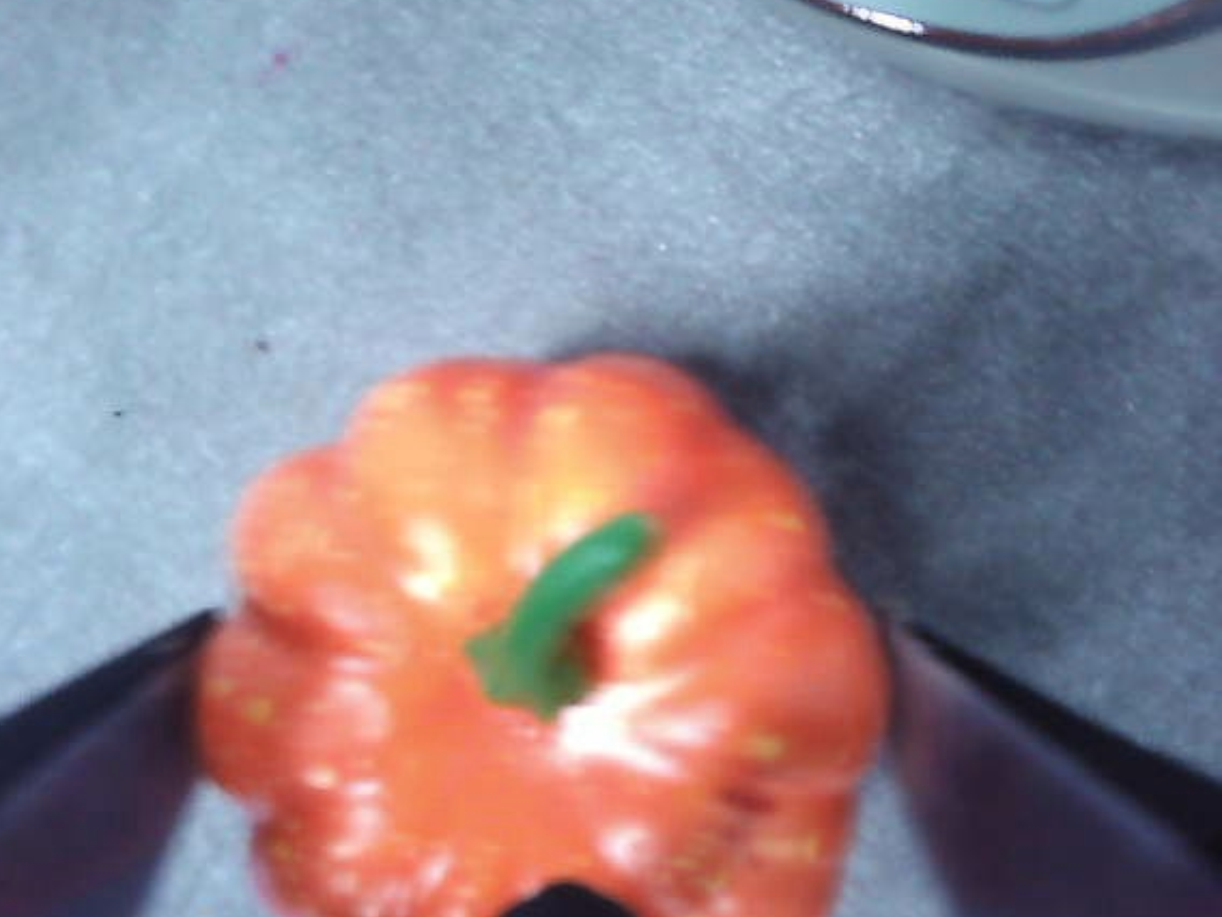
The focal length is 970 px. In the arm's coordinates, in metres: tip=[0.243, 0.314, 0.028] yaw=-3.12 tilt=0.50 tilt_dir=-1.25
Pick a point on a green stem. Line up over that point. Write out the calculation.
Green stem: at (526, 664)
Going straight down, the gripper lands at: (549, 634)
Error right in the picture ≈ 0.005 m (as if seen from straight overhead; perspective puts the point's pixel left of the landing spot)
Error up in the picture ≈ 0.002 m
Picture right, in the arm's axes = (cos(yaw), sin(yaw)) = (cos(-3.12), sin(-3.12)) = (-1.000, -0.022)
Picture up, in the arm's axes = (-sin(yaw), cos(yaw)) = (0.022, -1.000)
Move = error right × picture right + error up × picture up = 0.005 × (-1.000, -0.022) + 0.002 × (0.022, -1.000) = (-0.005, -0.002) m
Target = tip + move = (0.243, 0.314) + (-0.005, -0.002) = (0.238, 0.312) m
Length of the move = √((-0.005)² + (-0.002)²) = 0.005 m
Lined up before moving (within 0.02 m)? 0.005 < 0.02, so yes
